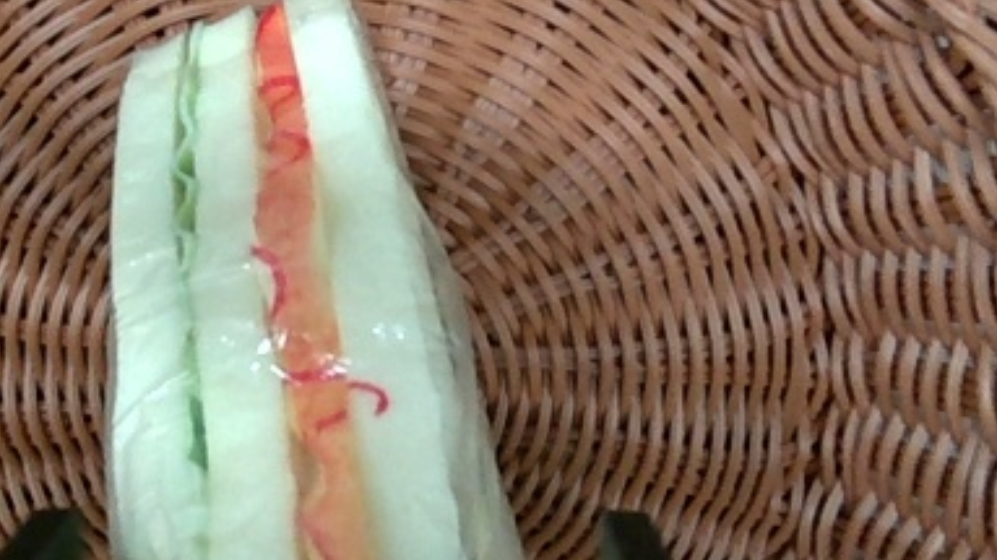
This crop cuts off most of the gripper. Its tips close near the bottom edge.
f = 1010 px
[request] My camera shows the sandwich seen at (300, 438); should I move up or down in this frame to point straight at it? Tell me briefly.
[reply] Up, in the camera frame.
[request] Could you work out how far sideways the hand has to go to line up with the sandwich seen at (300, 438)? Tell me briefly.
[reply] Looks like 0.2 in to the left.
